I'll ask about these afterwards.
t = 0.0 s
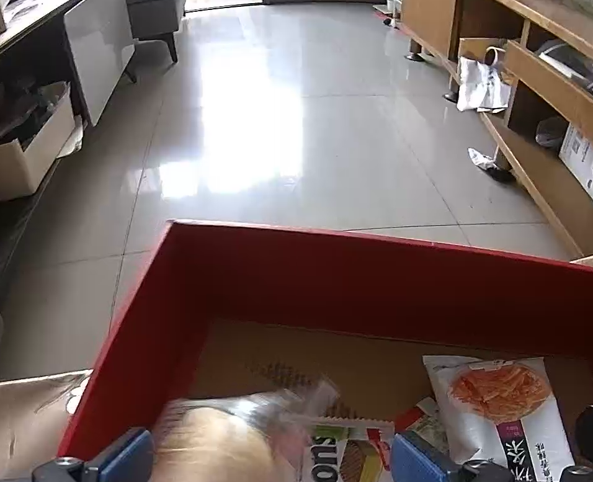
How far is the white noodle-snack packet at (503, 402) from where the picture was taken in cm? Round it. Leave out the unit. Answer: 19
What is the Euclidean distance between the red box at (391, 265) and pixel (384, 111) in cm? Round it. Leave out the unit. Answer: 97
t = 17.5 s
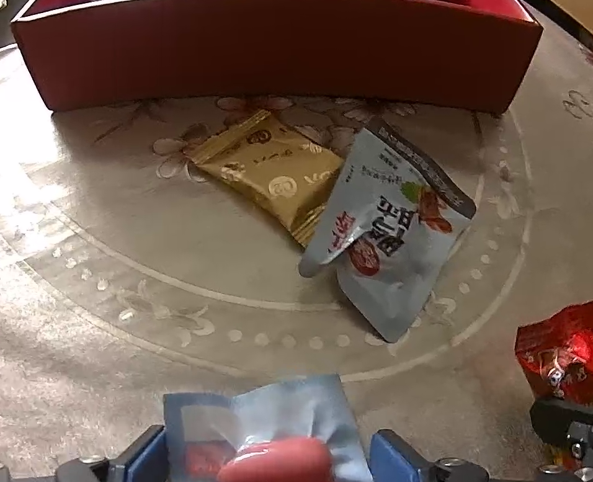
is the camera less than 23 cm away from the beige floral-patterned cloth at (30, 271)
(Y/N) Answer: Y.
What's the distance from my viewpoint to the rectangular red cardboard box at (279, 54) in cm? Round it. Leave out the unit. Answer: 22
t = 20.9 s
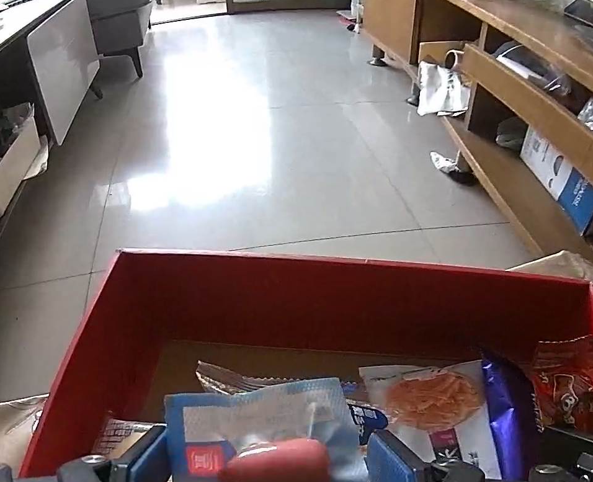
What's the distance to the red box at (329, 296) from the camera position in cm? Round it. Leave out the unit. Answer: 24
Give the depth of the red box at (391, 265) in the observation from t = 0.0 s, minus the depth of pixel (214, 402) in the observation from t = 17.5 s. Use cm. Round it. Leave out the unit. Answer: 9
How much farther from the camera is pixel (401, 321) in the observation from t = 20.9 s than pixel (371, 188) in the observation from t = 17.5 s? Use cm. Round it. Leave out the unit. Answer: 6
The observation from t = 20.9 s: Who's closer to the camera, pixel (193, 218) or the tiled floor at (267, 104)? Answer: pixel (193, 218)
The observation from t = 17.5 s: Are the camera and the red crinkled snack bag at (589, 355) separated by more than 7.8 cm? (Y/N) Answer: Y.
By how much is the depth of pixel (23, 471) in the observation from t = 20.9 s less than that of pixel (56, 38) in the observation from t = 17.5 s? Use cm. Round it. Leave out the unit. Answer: 6
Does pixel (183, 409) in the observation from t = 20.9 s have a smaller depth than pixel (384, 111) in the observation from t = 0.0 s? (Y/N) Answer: Y.
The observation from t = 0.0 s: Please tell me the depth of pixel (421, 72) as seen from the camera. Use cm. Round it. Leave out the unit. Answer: 137
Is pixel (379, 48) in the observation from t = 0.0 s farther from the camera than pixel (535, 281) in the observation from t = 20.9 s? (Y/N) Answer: Y.
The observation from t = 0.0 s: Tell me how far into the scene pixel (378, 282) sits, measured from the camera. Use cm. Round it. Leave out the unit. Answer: 24
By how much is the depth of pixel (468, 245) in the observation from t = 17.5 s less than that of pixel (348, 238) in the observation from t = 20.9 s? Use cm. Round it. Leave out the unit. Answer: 58
